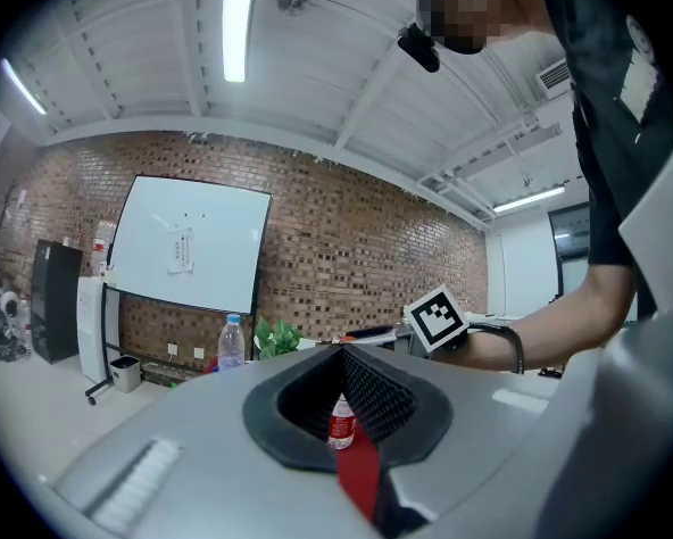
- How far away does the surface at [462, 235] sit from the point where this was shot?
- approximately 105.1 inches
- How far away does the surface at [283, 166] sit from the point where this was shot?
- approximately 61.7 inches
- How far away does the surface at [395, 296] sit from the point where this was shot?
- approximately 76.0 inches
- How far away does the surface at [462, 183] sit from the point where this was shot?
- approximately 79.7 inches
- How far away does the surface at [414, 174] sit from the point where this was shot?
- approximately 95.0 inches
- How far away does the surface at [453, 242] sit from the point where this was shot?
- approximately 99.2 inches
